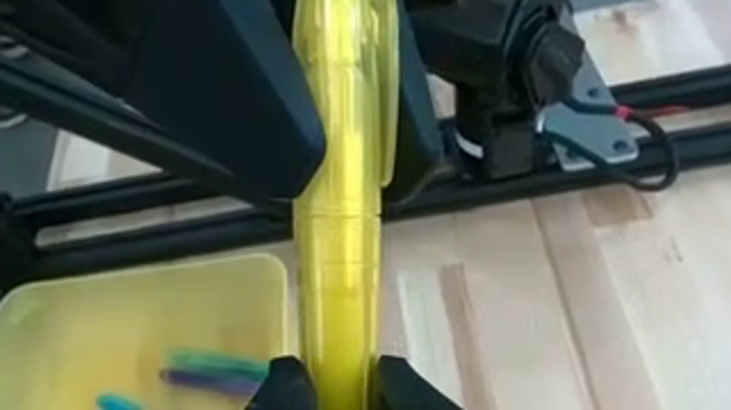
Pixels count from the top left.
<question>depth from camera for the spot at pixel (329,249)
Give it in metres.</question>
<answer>0.099 metres</answer>
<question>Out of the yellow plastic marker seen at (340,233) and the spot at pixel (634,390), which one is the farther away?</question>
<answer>the spot at pixel (634,390)</answer>
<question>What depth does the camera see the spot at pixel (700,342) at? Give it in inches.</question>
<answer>17.3 inches</answer>
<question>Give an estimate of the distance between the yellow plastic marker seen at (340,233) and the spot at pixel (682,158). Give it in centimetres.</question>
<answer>46.9 centimetres</answer>
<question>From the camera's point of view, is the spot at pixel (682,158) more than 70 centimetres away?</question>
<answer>no</answer>
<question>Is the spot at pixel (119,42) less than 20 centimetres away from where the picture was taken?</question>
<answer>yes</answer>
